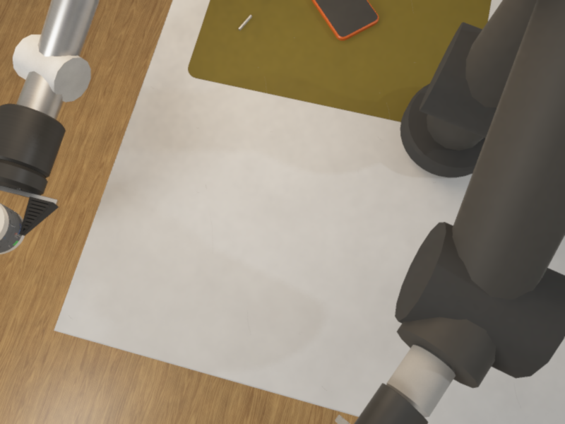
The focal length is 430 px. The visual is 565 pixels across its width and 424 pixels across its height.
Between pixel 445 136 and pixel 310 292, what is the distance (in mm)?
270

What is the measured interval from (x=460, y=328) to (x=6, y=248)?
1.615 feet

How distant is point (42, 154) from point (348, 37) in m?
0.46

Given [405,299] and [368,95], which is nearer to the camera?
[405,299]

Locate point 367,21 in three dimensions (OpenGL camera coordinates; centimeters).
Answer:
(13.0, 29.1, -65.8)

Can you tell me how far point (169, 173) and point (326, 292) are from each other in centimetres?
28.1

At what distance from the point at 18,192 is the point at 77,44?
7.57 inches

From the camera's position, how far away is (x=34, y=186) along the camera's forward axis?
0.50 m

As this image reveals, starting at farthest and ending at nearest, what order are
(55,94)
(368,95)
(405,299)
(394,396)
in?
(368,95) > (55,94) > (405,299) > (394,396)

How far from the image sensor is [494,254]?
0.34 m

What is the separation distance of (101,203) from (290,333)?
324mm

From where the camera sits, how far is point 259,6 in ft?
2.23

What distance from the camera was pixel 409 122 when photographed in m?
0.59

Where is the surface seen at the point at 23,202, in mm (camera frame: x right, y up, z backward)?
(-821, 30, -1367)

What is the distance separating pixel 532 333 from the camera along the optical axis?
0.35 m

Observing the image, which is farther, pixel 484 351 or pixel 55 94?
pixel 55 94

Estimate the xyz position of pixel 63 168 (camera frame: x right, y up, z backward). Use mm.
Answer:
(-707, 140, -1389)

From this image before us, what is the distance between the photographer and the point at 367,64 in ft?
2.13

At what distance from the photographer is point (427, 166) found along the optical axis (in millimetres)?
591

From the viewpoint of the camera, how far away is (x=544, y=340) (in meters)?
0.35

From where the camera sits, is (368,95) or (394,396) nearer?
(394,396)

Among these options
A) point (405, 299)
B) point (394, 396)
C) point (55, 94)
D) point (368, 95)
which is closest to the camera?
point (394, 396)

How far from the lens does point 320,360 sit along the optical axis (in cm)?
55.8
